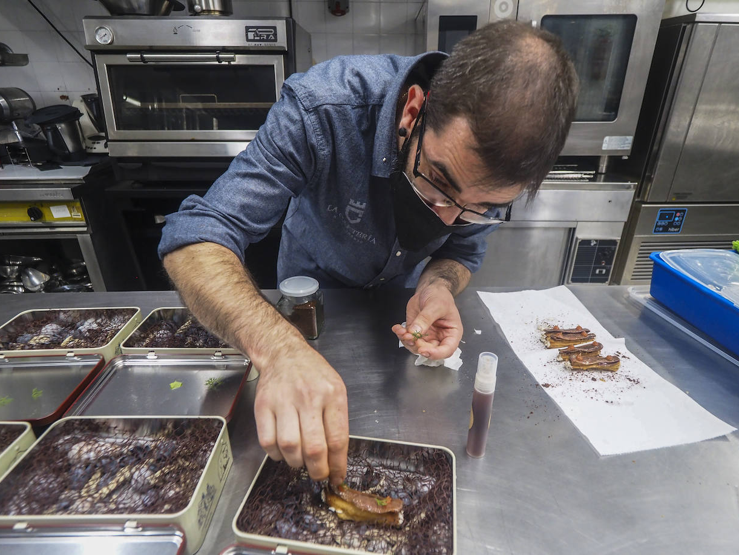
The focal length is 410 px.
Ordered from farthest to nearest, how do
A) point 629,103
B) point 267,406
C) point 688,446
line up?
point 629,103
point 688,446
point 267,406

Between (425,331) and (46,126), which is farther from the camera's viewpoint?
(46,126)

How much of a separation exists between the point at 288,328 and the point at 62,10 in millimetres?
3193

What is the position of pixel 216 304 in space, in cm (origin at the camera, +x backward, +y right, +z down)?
(-89, -32, 6)

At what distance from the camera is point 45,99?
9.45 ft

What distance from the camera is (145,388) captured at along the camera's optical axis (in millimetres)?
971

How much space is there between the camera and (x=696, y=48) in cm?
203

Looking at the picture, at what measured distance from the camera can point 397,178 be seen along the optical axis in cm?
104

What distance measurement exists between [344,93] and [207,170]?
5.00 feet

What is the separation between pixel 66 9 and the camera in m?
2.73

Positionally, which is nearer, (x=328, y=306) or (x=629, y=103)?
(x=328, y=306)

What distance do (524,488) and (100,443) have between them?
80cm

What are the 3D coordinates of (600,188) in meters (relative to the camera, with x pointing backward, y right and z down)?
(-2.28, 1.30, -0.50)

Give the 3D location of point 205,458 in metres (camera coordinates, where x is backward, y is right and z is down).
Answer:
(-0.75, -0.29, 0.32)

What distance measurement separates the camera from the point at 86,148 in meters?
2.81

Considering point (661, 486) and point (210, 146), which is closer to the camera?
point (661, 486)

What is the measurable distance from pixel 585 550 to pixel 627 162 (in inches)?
99.0

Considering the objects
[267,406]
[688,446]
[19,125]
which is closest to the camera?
[267,406]

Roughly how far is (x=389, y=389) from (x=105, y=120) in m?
2.37

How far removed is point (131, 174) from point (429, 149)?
212 centimetres

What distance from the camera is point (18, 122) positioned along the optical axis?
272 centimetres

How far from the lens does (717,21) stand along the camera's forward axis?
1976 mm

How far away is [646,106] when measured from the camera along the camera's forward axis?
2312 millimetres
